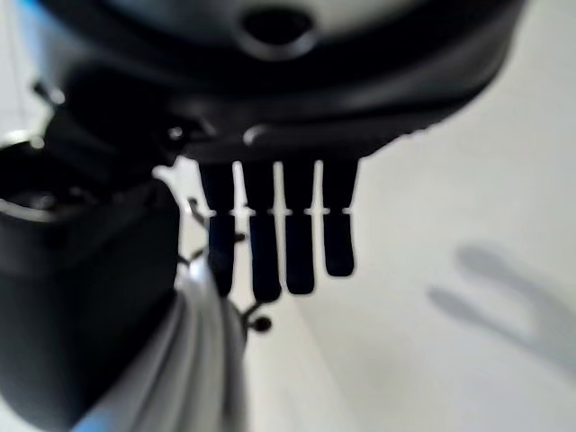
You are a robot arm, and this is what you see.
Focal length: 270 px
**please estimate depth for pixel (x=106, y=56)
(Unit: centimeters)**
Maybe 4.7 cm.

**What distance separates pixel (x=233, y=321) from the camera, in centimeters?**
That's 10.3 cm.

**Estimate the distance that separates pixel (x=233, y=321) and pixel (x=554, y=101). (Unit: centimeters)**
Somewhere around 30.5 cm.

